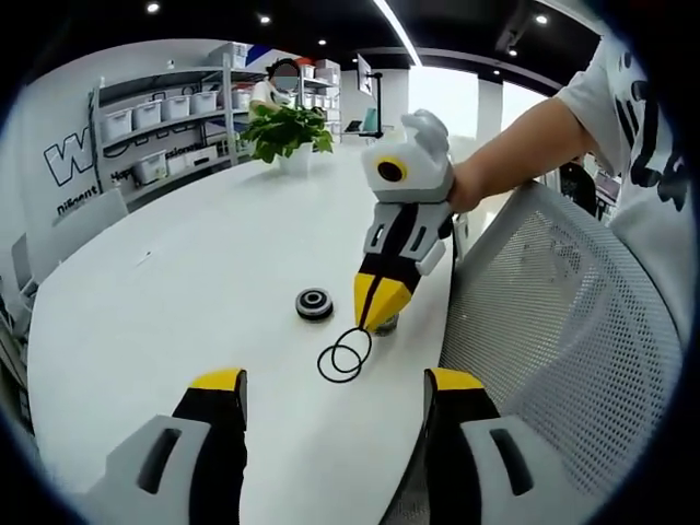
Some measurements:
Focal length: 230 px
Q: Estimate, in the real 3D scene, the distance from pixel (326, 277) to pixel (300, 150).
A: about 67.9 cm
Q: Pixel (326, 277) and pixel (429, 210): which of them is farther from the lens?
A: pixel (326, 277)
Q: In terms of depth, which comes first from the camera: pixel (300, 150) or pixel (501, 102)?
A: pixel (300, 150)
Q: Quick one: pixel (401, 312) or pixel (350, 359), which is farther out from the camera?
A: pixel (401, 312)
Q: Please determine how far apart pixel (401, 312) and pixel (350, 359) are.
A: about 9.1 cm
Q: What depth would a depth sensor at the camera report for pixel (337, 79)?
A: about 349.8 cm
Q: how far apart pixel (501, 102) and pixel (429, 210)
A: about 572.2 cm
